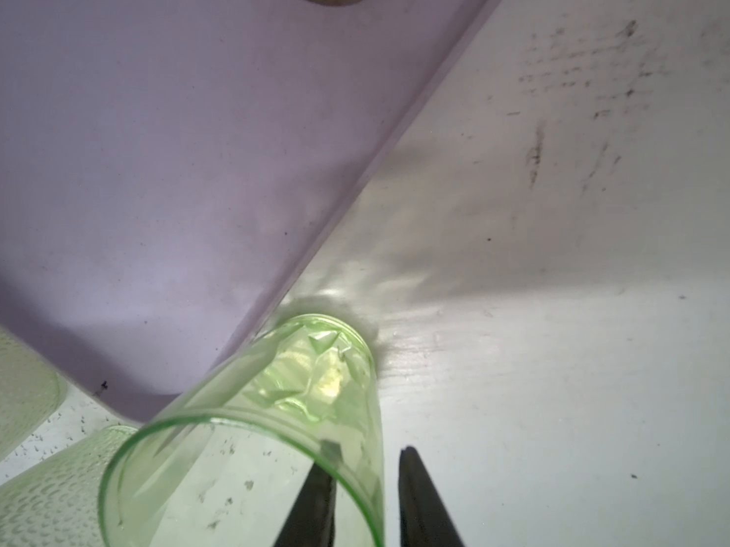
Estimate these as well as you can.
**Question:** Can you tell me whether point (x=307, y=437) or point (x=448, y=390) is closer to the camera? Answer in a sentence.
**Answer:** It looks like point (x=307, y=437) is nearer.

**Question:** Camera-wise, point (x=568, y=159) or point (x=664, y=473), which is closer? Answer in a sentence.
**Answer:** Point (x=568, y=159) is closer.

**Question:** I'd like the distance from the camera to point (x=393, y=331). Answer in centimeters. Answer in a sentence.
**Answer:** The depth is 14.4 cm.

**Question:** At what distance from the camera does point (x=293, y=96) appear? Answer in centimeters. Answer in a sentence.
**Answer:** I'd estimate 12.0 cm.

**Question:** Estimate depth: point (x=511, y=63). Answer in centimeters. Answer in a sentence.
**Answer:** Its depth is about 11.3 cm.

